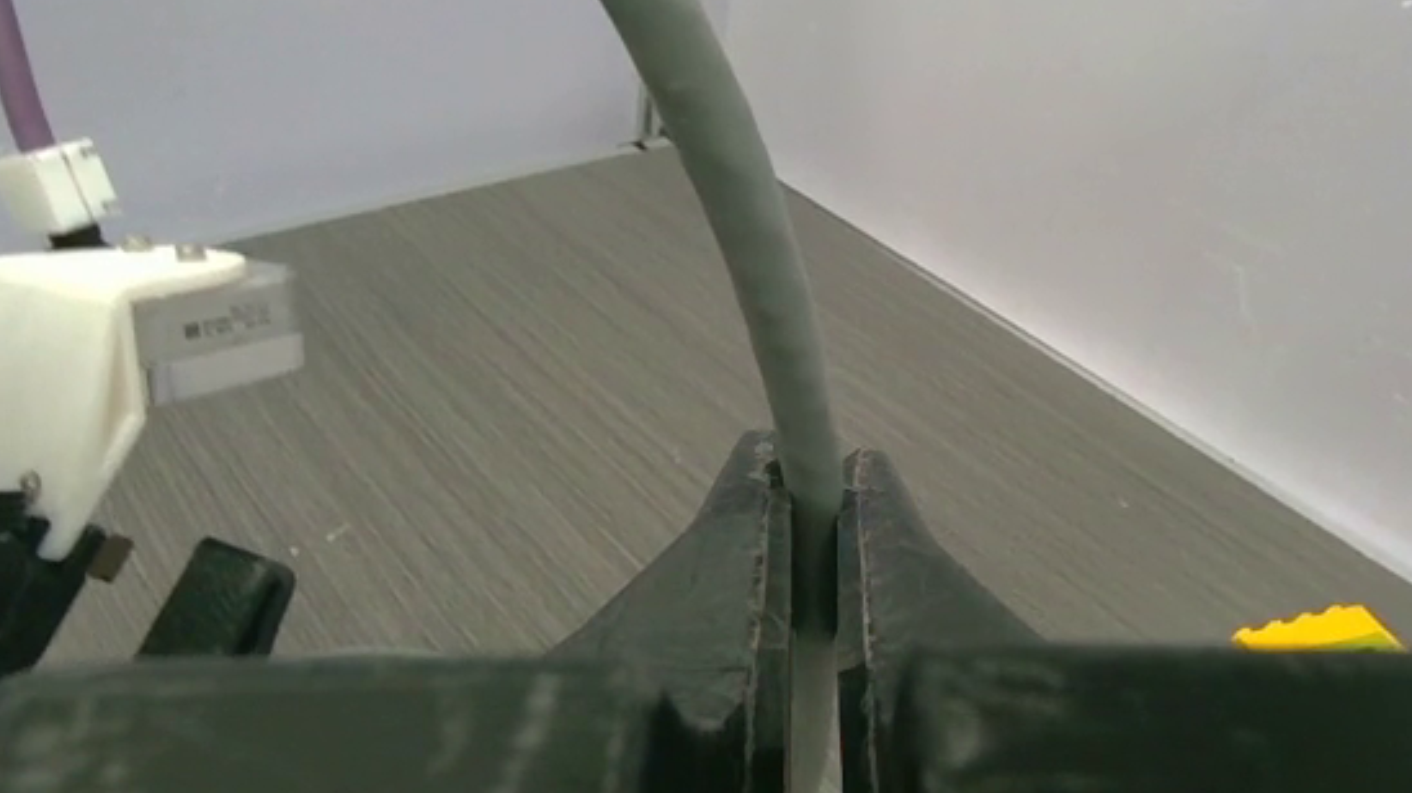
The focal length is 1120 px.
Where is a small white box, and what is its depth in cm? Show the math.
Pixel: (55, 184)
Endpoints: (41, 151), (67, 229)
Apparent span = sqrt((67 - 41)**2 + (229 - 151)**2) = 82 px
Actual span ~ 1.8 cm
Depth = focal length * actual span / apparent span = 1120 * 1.8 / 82 = 24.6 cm
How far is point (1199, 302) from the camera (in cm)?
59.5
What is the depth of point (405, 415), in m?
0.508
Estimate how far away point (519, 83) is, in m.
0.768
